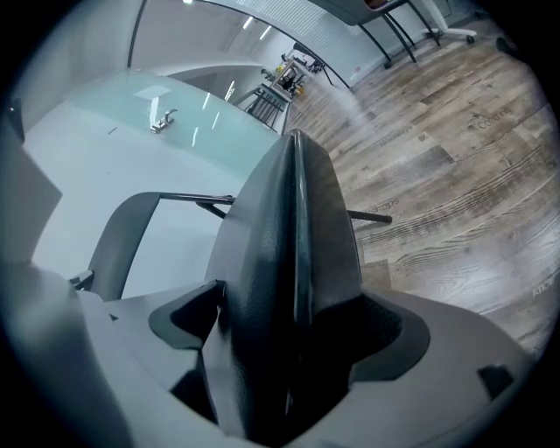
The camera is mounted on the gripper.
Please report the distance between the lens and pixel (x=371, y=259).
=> The distance between the lens and pixel (x=371, y=259) is 37.0 cm.
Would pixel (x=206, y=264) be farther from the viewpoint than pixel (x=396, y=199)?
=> yes
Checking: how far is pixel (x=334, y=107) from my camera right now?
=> Along the camera's viewing axis, pixel (x=334, y=107) is 93.5 cm out.
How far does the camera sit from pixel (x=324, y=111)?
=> By my estimate, pixel (x=324, y=111) is 107.8 cm from the camera.
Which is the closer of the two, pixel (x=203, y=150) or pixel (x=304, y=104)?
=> Of pixel (x=203, y=150) and pixel (x=304, y=104), nearest the camera position is pixel (x=203, y=150).
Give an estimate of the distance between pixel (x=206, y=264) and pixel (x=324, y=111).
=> The real-world distance between pixel (x=206, y=264) and pixel (x=324, y=111) is approximately 163.3 cm.
